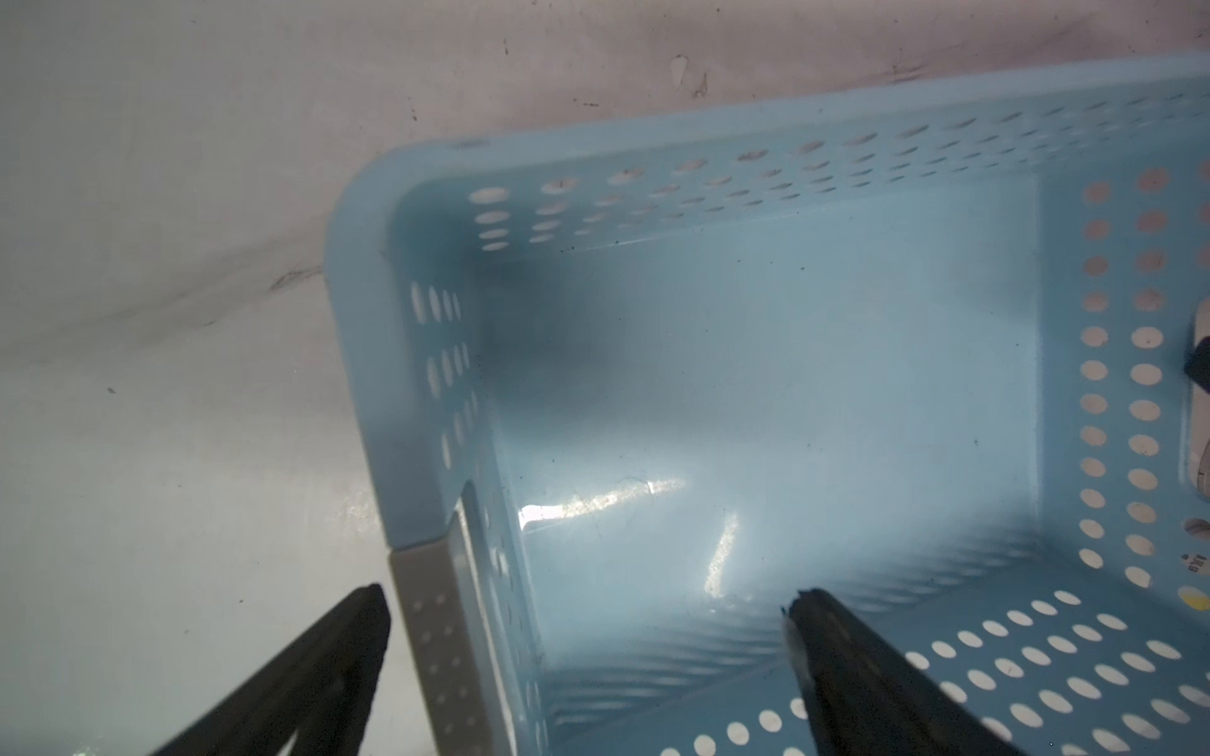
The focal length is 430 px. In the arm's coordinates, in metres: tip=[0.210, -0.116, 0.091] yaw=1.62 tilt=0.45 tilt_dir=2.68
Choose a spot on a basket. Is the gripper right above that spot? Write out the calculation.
Basket: at (366, 314)
Going straight down, the gripper lands at: (551, 492)
Offset right in the picture ≈ -0.041 m
Offset up in the picture ≈ 0.062 m
Picture right, in the arm's axes = (cos(yaw), sin(yaw)) = (cos(1.62), sin(1.62)) = (-0.049, 0.999)
Picture up, in the arm's axes = (-sin(yaw), cos(yaw)) = (-0.999, -0.049)
Move = offset right × picture right + offset up × picture up = -0.041 × (-0.049, 0.999) + 0.062 × (-0.999, -0.049) = (-0.060, -0.044) m
New position = tip + move = (0.210, -0.116) + (-0.060, -0.044) = (0.150, -0.160) m
Length of the move = √((-0.060)² + (-0.044)²) = 0.074 m
Lined up (within 0.02 m)? 0.074 ≥ 0.02, so no
